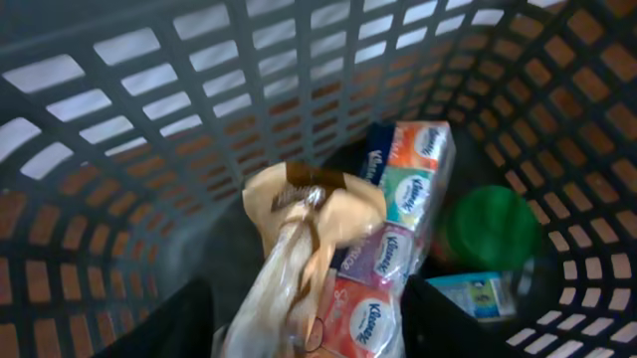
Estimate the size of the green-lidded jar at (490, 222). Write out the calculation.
Actual span ≈ 6.9 cm
Endpoints: (481, 269), (497, 186)
Span in pixels = √((497 − 481)² + (269 − 186)²) = 85 px
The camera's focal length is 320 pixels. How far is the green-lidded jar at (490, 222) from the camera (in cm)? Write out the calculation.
Depth = focal length × actual span / span in pixels = 320 × 6.9 / 85 = 26.0 cm
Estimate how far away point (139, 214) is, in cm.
26.5
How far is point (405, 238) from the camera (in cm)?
25.9
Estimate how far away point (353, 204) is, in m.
0.27
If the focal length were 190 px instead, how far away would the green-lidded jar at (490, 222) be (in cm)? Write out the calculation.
Depth = focal length × actual span / span in pixels = 190 × 6.9 / 85 = 15.4 cm
